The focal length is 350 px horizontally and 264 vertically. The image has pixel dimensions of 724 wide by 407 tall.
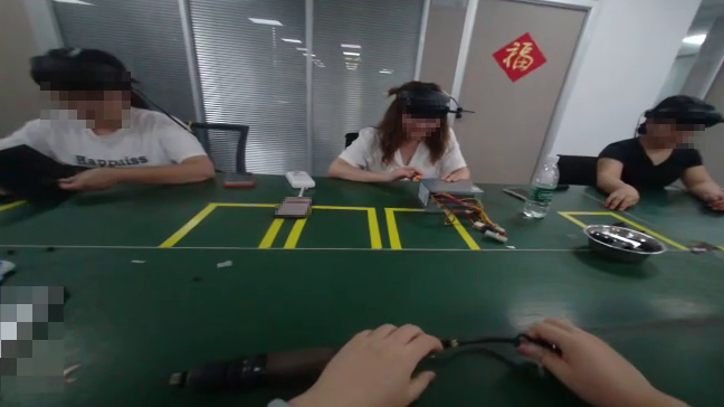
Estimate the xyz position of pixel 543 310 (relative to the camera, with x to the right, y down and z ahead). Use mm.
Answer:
(362, 282, 646)

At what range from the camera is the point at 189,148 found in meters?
1.201

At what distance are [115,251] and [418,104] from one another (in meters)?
0.928

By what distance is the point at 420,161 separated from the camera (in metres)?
1.305

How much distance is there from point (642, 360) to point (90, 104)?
158.9cm

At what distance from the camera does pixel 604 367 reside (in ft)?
1.090

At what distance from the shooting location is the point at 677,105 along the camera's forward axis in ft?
3.817

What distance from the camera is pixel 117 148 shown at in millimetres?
1183

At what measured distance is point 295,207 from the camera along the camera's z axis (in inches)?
35.19

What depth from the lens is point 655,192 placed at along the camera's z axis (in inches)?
53.42

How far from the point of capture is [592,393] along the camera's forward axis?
12.68 inches

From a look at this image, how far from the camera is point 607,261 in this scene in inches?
27.23

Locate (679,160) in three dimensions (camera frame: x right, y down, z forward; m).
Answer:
(1.434, -0.260, 1.367)

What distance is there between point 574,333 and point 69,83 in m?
1.361

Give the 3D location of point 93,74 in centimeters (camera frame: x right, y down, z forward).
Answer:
(-73.8, -48.1, 106.9)
